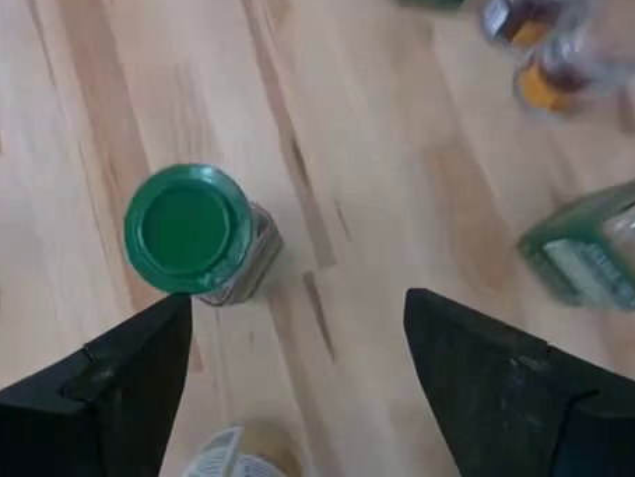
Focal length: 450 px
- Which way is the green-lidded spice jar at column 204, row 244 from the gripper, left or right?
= left
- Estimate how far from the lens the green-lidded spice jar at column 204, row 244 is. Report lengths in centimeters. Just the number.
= 15
